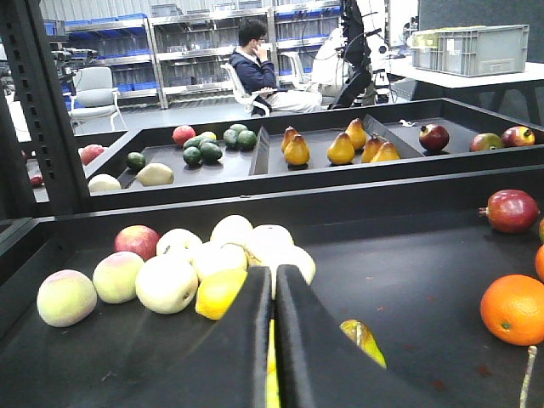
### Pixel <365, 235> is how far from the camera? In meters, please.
Approx. 0.78 metres

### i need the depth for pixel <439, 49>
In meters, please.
Approx. 2.34 metres

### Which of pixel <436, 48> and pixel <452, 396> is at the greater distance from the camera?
Pixel <436, 48>

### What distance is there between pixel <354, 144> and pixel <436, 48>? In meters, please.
Approx. 1.49 metres

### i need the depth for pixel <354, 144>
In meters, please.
Approx. 1.24 metres

